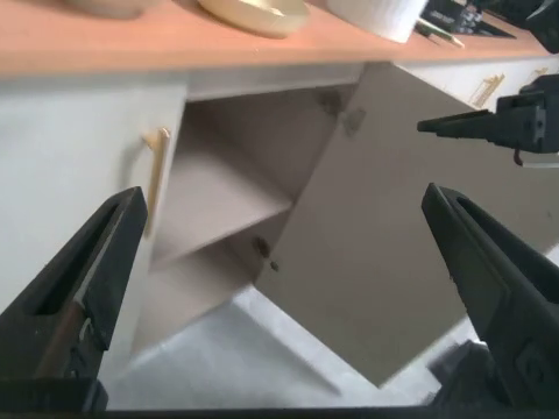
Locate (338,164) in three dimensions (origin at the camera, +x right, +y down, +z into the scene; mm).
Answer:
(107, -84, 717)

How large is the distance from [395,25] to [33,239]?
59.1cm

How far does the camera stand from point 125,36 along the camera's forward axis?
10.60 inches

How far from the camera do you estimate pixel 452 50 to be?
31.20 inches

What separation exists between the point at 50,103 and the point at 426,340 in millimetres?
744

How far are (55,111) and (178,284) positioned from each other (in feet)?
2.137

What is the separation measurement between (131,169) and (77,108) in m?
0.097

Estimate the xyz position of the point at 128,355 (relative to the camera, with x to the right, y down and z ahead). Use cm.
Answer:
(-28.4, 27.4, 69.1)

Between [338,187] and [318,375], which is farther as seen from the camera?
[318,375]

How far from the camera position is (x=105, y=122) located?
0.301 metres

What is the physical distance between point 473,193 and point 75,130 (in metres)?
0.565

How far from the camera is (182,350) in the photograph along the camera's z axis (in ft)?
2.865

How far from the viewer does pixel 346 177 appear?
71.6cm

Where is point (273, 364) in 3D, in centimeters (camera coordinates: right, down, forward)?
(-1.8, 39.3, 95.5)

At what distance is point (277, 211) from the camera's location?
769 mm

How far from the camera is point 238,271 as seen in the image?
95.4 cm

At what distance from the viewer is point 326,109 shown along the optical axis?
69.5cm

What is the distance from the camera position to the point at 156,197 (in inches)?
15.94

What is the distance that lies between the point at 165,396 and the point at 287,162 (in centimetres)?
56.6

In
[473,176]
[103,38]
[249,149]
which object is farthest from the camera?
[249,149]

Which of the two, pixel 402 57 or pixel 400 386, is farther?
pixel 400 386

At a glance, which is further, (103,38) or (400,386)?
(400,386)

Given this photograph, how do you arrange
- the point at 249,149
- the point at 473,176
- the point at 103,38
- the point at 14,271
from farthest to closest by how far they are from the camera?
the point at 249,149 → the point at 473,176 → the point at 14,271 → the point at 103,38
